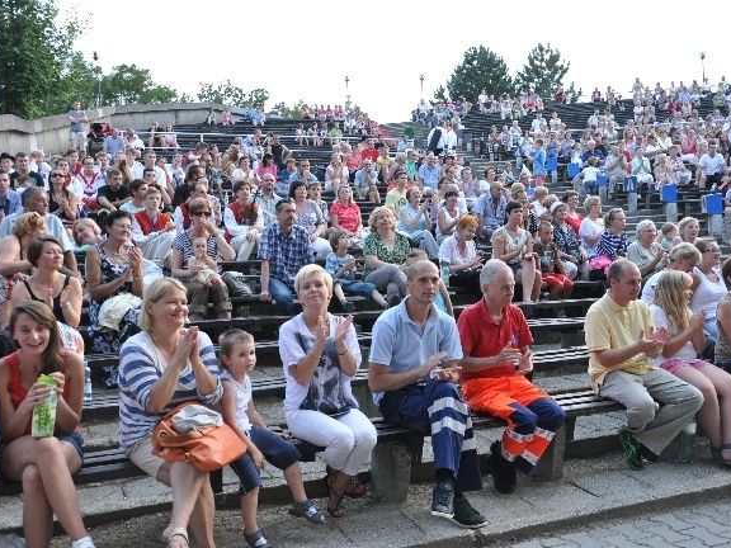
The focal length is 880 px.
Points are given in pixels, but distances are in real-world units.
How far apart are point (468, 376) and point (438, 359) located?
624mm

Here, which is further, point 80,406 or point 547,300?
point 547,300

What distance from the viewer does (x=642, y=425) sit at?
5.68 meters

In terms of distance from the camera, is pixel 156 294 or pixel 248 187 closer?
pixel 156 294

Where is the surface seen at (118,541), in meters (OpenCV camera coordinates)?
(-1.26, 1.36, 4.51)

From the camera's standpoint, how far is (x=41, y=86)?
930 inches

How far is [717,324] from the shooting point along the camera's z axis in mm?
6410

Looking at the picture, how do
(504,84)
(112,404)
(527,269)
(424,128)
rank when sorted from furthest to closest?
(504,84), (424,128), (527,269), (112,404)

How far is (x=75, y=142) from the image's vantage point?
70.9ft

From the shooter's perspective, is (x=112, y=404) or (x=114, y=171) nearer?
(x=112, y=404)

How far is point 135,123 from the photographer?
29454mm

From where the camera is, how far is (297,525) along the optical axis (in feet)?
15.5

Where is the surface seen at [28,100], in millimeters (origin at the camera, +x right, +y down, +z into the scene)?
(-9059, -4659, 23858)

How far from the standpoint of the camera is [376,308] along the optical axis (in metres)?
8.57

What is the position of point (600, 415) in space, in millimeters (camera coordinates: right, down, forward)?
(1815, 1091, 6744)

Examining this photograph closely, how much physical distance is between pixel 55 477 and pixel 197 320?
9.93 ft

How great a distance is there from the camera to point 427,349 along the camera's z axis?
524cm

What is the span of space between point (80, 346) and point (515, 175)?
18698 mm

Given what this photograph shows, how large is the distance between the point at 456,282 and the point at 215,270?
2.78 m

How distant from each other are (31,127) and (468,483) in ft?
54.8

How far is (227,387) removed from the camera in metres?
4.60

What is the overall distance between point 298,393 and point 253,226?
546cm

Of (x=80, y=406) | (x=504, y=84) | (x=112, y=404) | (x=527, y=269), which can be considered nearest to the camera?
(x=80, y=406)
